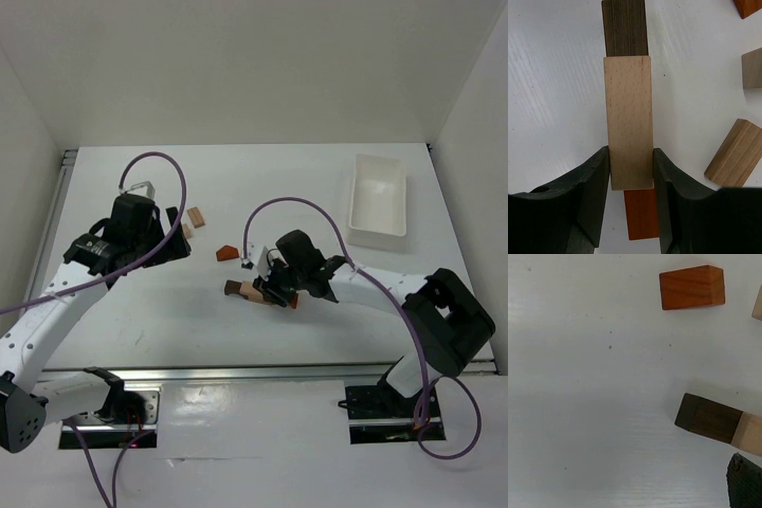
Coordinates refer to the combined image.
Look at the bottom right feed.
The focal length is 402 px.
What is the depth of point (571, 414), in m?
0.321
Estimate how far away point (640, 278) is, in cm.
31.9
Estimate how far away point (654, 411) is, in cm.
34.2
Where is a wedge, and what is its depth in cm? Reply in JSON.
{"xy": [693, 288], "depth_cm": 31.3}
